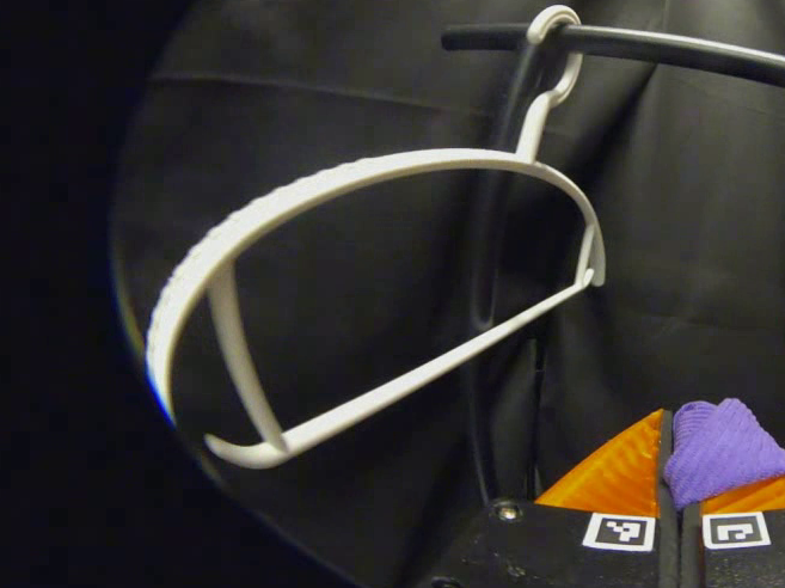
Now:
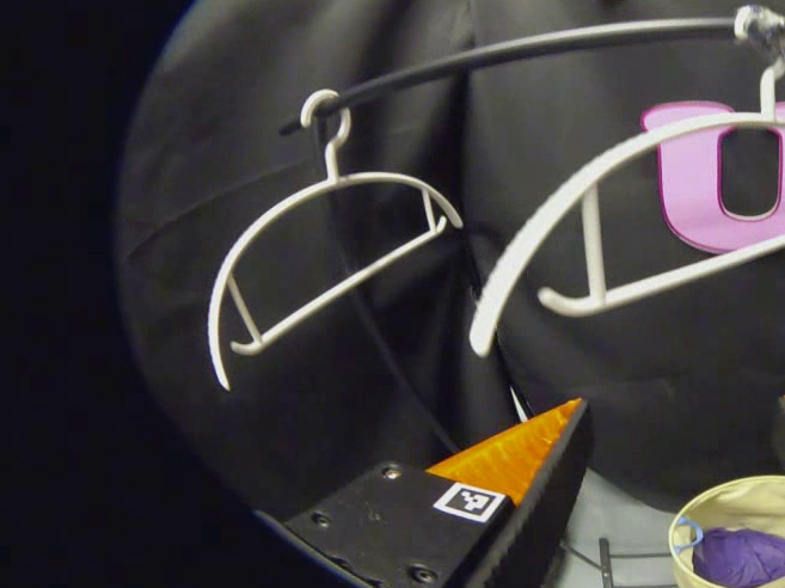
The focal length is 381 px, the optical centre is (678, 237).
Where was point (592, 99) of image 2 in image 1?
[765, 182]
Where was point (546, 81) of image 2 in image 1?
[723, 145]
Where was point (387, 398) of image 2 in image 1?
[397, 444]
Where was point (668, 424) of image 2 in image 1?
hidden
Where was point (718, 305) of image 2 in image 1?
out of view
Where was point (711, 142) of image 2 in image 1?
out of view
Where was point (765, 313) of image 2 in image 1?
out of view
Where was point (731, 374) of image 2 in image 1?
hidden
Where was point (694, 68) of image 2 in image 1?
out of view
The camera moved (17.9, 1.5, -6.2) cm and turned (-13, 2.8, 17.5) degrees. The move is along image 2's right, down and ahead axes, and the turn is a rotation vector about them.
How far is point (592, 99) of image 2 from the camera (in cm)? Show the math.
In image 1: (765, 182)
Lens distortion: too large to triangulate
Estimated depth ≈ 53.7 cm
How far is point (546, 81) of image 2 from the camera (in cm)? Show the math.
In image 1: (723, 145)
Lens distortion: too large to triangulate
Estimated depth ≈ 52.1 cm
